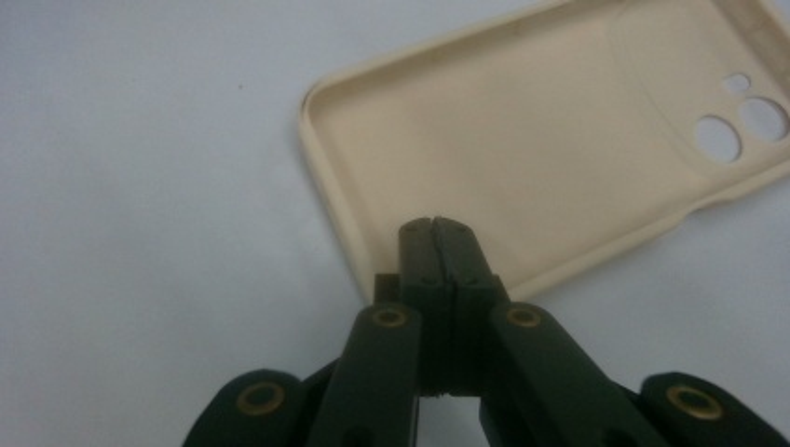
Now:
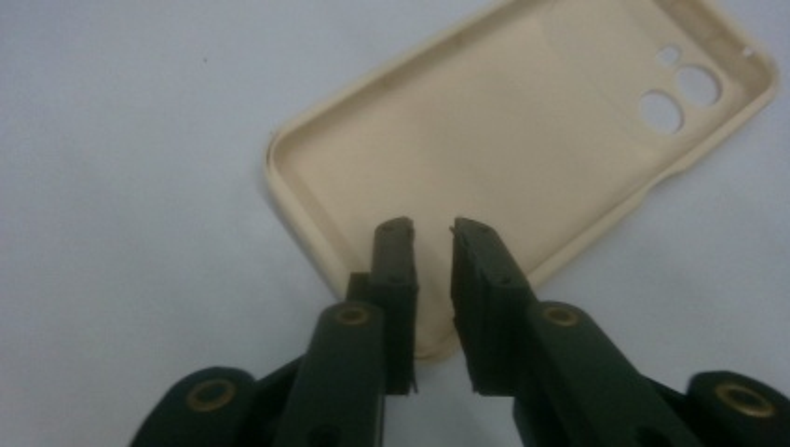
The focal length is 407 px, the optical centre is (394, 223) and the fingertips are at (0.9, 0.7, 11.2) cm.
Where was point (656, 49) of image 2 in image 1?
[725, 75]
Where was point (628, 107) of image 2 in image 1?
[683, 127]
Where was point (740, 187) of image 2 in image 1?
out of view
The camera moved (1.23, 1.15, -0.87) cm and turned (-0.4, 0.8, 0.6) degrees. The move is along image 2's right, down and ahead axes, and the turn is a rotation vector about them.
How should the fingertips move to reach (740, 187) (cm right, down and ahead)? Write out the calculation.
Match in image 1: out of view, so can't triangulate
Estimated depth: about 14.3 cm
Right of the camera = (x - centre x) * depth / focal length = (740 - 394) * 14.3 / 407 = 12.2 cm
Down from the camera = (y - centre y) * depth / focal length = (187 - 223) * 14.3 / 407 = -1.3 cm
Offset = (right, down, depth) - fingertips = (12.2, -1.3, 14.3) - (0.9, 0.7, 11.2) = (11.3, -2.0, 3.1) cm
Would closing now pinch that exact spot? no
